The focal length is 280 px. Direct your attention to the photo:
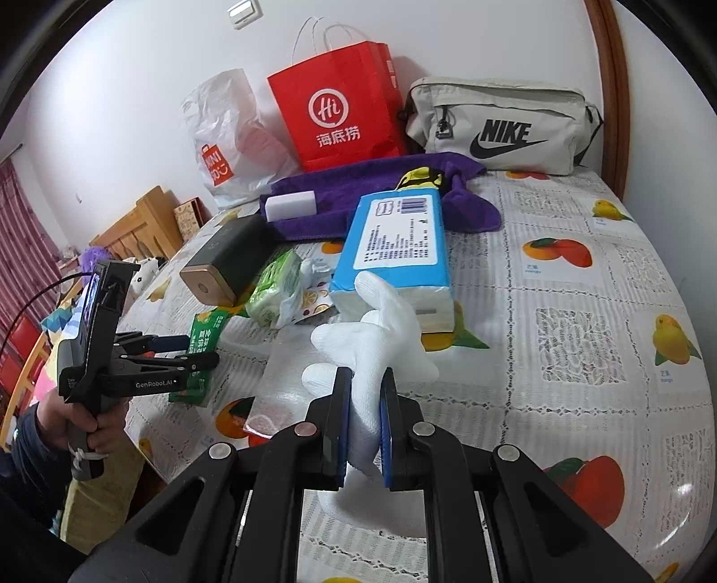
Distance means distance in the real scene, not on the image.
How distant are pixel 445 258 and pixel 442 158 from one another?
0.321 meters

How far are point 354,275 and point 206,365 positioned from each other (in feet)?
0.583

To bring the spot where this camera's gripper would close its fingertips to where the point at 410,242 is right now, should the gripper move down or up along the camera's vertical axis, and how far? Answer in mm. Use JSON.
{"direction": "up", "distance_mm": 87}

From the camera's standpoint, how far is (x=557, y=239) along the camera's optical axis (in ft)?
0.843

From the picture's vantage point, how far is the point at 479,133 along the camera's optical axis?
0.373 meters

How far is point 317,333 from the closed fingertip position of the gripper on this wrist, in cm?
4.3

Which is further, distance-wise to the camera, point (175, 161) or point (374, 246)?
point (175, 161)

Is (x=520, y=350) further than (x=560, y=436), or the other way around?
(x=520, y=350)

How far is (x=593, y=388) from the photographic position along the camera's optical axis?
14.3cm

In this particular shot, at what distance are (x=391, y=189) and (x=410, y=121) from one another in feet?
0.603

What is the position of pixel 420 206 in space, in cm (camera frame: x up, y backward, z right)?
(9.5, -25.1, 5.4)

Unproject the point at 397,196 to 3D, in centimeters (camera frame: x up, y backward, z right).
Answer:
(11.6, -27.7, 3.6)

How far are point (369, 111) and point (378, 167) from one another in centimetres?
11.5

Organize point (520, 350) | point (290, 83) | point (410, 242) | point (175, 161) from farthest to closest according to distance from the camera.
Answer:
point (175, 161)
point (290, 83)
point (410, 242)
point (520, 350)

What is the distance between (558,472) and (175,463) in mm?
306

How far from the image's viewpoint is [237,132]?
0.450 metres

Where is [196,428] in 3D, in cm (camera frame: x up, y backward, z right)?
(-11.4, -20.4, -15.6)

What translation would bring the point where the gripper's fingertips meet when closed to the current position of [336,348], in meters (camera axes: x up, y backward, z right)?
(0.015, -0.011, -0.015)

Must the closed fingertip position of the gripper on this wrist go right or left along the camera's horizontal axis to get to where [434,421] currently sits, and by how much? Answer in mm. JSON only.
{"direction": "right", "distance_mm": 46}

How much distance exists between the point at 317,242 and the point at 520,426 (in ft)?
1.059

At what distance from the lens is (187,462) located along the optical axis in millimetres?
179

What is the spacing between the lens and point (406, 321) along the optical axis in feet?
0.456

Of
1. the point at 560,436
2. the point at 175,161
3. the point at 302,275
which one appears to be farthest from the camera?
the point at 175,161

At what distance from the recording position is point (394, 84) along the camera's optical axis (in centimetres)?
42.7

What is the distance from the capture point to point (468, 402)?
172mm

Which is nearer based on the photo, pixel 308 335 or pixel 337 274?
pixel 337 274

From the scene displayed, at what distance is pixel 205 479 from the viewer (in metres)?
0.050
